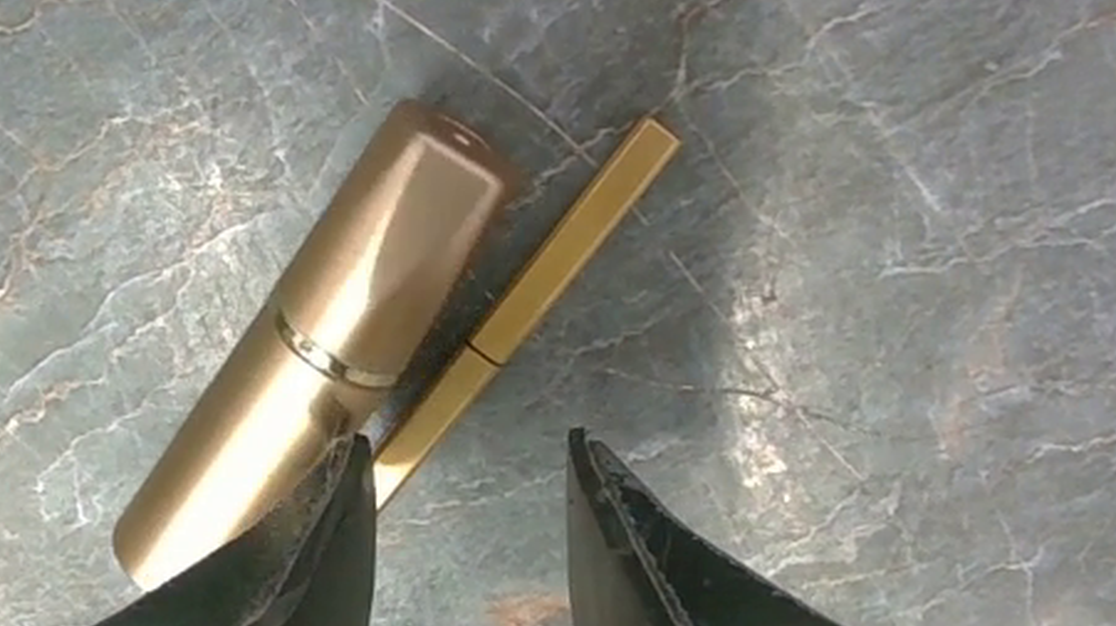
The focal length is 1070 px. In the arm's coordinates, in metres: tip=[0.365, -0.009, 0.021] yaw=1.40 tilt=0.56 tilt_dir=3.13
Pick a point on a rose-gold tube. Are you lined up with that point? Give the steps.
Rose-gold tube: at (305, 377)
Spot straight below the gripper: (478, 423)
Error right in the picture ≈ -0.022 m
Error up in the picture ≈ 0.014 m
Picture right, in the arm's axes = (cos(yaw), sin(yaw)) = (cos(1.40), sin(1.40)) = (0.170, 0.985)
Picture up, in the arm's axes = (-sin(yaw), cos(yaw)) = (-0.985, 0.170)
Move = error right · picture right + error up · picture up = -0.022 · (0.170, 0.985) + 0.014 · (-0.985, 0.170) = (-0.018, -0.019) m
New position = tip + move = (0.365, -0.009) + (-0.018, -0.019) = (0.347, -0.028) m
Distance to move = √((-0.018)² + (-0.019)²) = 0.026 m
Lined up (within 0.02 m)? 0.026 ≥ 0.02, so no
